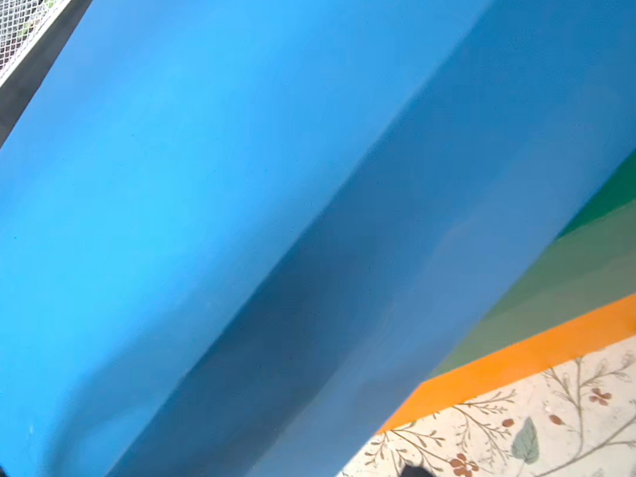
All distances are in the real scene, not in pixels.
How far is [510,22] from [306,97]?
41 mm

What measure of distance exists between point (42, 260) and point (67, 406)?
2.60 inches

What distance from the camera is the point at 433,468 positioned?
1.261 ft

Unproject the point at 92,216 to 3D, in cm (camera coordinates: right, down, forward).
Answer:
(-8.3, -0.8, 13.1)

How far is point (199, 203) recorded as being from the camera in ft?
0.346

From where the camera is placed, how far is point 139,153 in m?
0.131

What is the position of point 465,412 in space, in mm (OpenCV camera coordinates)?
(124, 147, 396)

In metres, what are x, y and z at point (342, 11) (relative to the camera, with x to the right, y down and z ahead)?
(0.005, -0.053, 0.108)

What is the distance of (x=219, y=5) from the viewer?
138 mm

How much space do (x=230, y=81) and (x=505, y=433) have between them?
0.372 m

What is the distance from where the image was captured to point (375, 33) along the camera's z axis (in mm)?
100

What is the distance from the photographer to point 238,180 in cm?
10.2

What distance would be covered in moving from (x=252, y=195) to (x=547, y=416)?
367mm

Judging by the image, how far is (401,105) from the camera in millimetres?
87

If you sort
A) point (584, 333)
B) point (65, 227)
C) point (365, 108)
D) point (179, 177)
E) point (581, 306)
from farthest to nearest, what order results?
point (584, 333) → point (581, 306) → point (65, 227) → point (179, 177) → point (365, 108)

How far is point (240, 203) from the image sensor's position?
0.099 m

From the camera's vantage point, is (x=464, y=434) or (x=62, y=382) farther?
(x=464, y=434)

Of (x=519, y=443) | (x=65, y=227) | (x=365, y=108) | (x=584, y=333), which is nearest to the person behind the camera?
(x=365, y=108)

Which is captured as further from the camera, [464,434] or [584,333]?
[464,434]

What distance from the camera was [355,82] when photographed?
9.7 cm

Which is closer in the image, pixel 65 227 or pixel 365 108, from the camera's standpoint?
pixel 365 108

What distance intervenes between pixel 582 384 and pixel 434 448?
0.122m

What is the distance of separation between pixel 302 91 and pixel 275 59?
17mm
